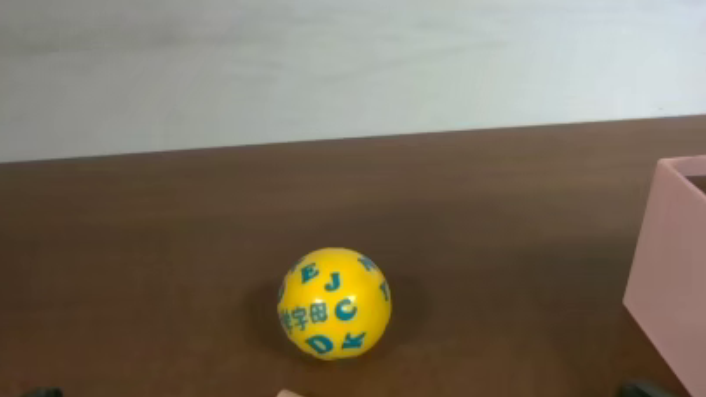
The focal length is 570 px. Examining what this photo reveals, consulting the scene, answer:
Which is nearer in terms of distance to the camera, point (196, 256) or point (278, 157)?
point (196, 256)

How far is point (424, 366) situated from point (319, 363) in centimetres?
6.1

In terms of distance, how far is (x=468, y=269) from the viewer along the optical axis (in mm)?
408

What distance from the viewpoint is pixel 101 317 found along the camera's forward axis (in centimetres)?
37.9

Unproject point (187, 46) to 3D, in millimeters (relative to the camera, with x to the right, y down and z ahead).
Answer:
(-169, -155, 577)

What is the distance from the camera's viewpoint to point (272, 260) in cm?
42.9

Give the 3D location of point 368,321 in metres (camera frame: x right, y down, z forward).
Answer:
(0.008, 0.067, 0.309)

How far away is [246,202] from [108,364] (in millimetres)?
206

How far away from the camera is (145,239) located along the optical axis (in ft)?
1.527

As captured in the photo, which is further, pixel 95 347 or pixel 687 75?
pixel 687 75

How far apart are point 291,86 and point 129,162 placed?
7.58 inches

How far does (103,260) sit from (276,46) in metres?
0.276

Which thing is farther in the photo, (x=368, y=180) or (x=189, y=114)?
(x=189, y=114)

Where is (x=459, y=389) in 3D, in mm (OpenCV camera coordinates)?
(59, 106, 311)

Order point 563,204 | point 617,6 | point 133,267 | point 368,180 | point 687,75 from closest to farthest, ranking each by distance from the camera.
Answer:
point 133,267 < point 563,204 < point 368,180 < point 617,6 < point 687,75

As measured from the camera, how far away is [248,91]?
1.979 ft

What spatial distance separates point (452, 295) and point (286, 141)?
31.5 centimetres

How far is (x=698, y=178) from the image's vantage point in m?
0.319

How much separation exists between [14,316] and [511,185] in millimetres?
411

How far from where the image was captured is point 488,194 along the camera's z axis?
50.4 cm

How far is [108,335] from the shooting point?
1.191 ft

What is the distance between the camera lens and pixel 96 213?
50.9 centimetres

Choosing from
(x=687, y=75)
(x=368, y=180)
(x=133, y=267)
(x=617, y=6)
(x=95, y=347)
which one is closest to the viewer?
(x=95, y=347)
